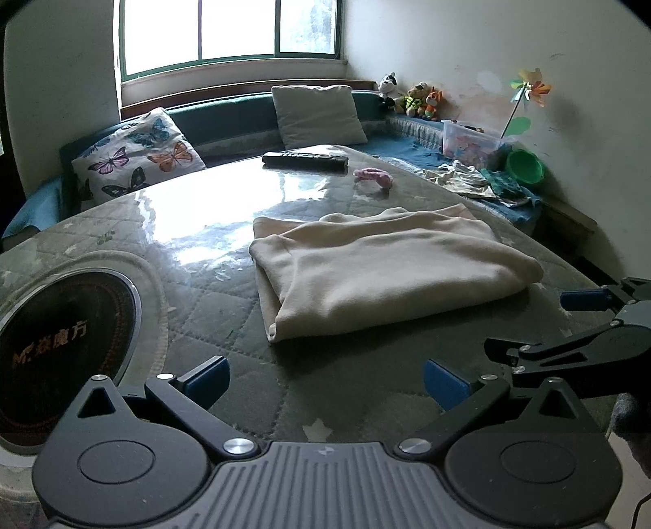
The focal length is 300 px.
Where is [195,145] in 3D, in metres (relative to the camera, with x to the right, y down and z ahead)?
(-0.788, -0.843, 1.539)

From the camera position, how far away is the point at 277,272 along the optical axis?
24.3 centimetres

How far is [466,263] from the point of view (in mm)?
273

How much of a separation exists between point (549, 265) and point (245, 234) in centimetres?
39.2

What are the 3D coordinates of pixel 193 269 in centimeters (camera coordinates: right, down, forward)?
(-13.9, -1.8, 29.2)

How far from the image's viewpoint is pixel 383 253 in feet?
0.923

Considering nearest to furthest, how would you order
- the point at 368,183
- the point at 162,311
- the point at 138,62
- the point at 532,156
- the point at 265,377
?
the point at 265,377 < the point at 162,311 < the point at 368,183 < the point at 532,156 < the point at 138,62

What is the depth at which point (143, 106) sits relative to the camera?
4.918 ft

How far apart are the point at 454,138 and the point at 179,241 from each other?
1.771m

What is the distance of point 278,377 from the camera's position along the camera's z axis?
203 mm

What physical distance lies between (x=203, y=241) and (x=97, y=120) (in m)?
1.763

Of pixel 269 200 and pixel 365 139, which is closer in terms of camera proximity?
pixel 269 200

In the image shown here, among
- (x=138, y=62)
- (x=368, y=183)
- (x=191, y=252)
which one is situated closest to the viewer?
(x=191, y=252)

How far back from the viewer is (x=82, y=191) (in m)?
1.087

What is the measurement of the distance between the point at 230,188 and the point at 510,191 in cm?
134.9

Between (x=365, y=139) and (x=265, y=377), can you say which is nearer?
(x=265, y=377)

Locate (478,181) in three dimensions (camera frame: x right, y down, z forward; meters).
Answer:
(0.751, -0.526, 1.313)

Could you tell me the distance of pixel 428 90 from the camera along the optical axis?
5.913 ft

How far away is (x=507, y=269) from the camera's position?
261 millimetres

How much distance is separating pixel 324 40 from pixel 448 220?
299.1 cm

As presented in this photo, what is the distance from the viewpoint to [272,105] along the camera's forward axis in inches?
65.47

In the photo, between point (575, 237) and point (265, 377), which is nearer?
point (265, 377)

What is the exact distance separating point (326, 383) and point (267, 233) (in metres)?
0.179
